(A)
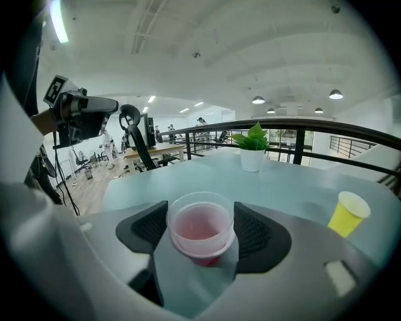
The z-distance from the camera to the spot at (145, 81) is 2.13 m.
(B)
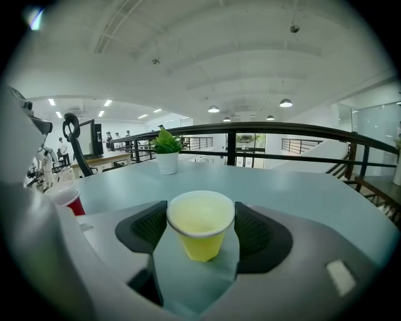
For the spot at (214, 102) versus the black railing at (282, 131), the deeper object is the spot at (214, 102).
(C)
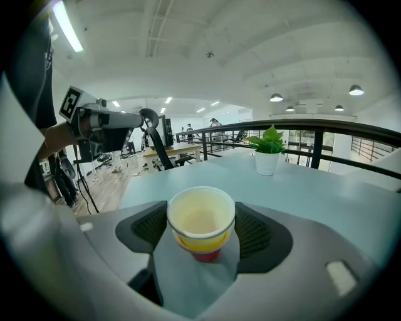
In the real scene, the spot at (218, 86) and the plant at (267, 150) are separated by 4.17 m, point to point.
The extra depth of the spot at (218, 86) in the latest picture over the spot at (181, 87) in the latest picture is 0.59 m.
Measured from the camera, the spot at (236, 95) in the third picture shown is 3.88 m away.
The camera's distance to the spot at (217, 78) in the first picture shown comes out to 3.44 m.
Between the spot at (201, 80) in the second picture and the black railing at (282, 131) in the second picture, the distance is 4.46 m.
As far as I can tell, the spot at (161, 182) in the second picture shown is 0.35 m from the camera.
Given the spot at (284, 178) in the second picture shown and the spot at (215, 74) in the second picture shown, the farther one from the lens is the spot at (215, 74) in the second picture shown.
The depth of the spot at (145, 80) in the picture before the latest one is 2.55 m.
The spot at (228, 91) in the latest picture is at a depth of 3.64 m.
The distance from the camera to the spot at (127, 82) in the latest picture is 1.87 m.
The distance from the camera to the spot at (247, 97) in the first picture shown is 4.86 m.
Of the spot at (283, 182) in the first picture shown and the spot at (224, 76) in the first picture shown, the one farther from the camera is the spot at (224, 76) in the first picture shown.
